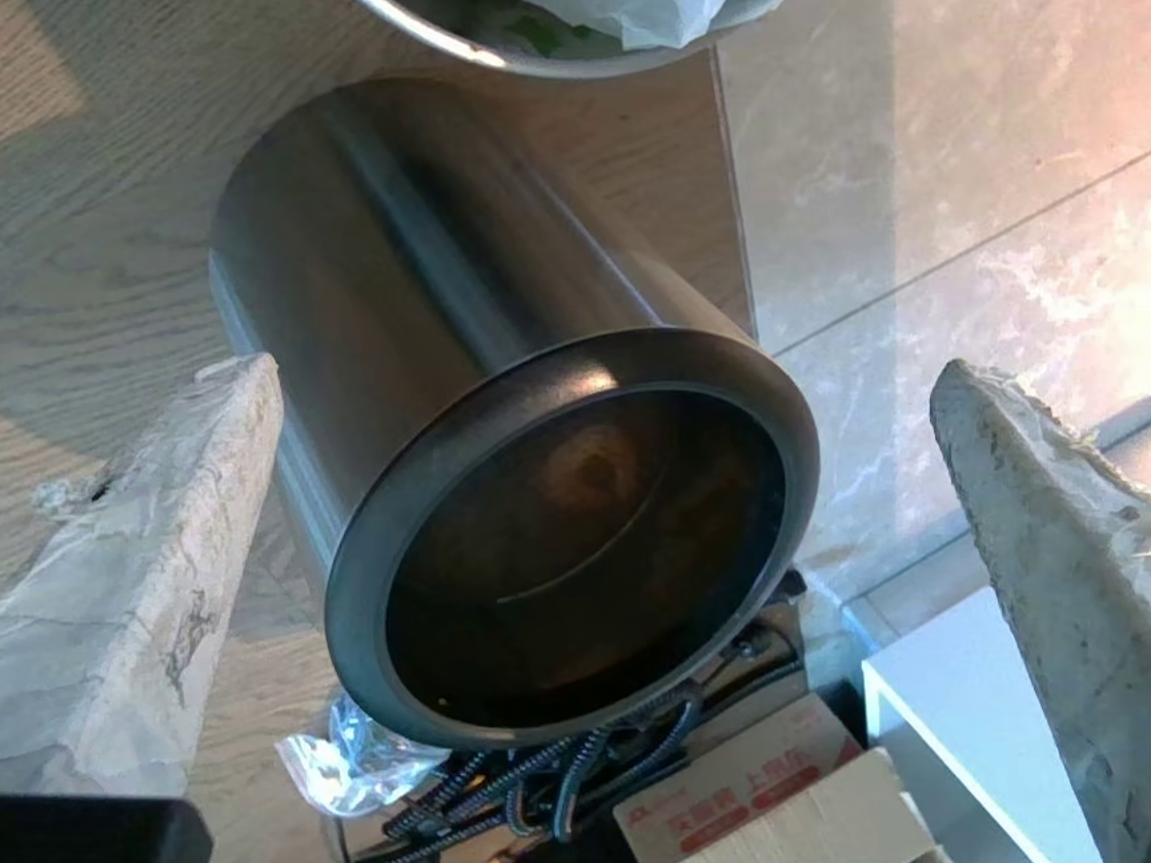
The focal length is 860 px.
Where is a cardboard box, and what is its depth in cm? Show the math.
Location: (797, 746)
Opposite edges: (630, 845), (840, 721)
Apparent size = sqrt((840 - 630)^2 + (845 - 721)^2) = 244 px
Actual size: about 31.3 cm
Depth = focal length * actual size / apparent size = 860 * 31.3 / 244 = 110.3 cm
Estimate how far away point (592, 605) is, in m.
0.414
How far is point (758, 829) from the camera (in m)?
0.967
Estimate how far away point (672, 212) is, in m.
0.631
